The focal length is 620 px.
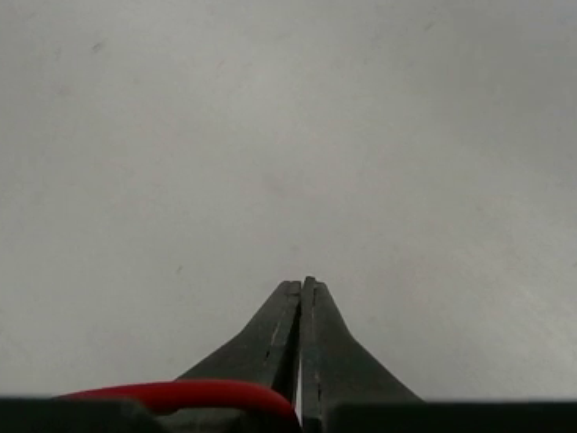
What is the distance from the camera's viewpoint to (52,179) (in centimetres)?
26.5

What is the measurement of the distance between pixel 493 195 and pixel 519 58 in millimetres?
52

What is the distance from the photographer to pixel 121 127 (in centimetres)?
26.0

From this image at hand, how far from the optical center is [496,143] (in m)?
0.215

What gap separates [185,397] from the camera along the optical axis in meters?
0.078

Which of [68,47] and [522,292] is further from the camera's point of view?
[68,47]

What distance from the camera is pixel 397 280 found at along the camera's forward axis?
0.215 m

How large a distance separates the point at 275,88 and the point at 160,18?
0.063m

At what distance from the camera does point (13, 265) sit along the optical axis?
0.860 ft

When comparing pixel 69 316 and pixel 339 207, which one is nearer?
pixel 339 207

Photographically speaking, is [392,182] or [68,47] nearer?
[392,182]

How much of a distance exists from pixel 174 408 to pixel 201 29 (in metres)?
0.212

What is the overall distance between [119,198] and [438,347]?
0.454ft

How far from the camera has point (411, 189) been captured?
0.723ft

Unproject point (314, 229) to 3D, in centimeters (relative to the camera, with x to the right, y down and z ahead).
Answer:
(1.0, 0.5, 22.8)

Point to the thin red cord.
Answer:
(179, 392)

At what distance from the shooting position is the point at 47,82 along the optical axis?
27.6 cm

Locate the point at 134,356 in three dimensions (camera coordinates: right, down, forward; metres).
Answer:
(-0.059, 0.054, 0.238)
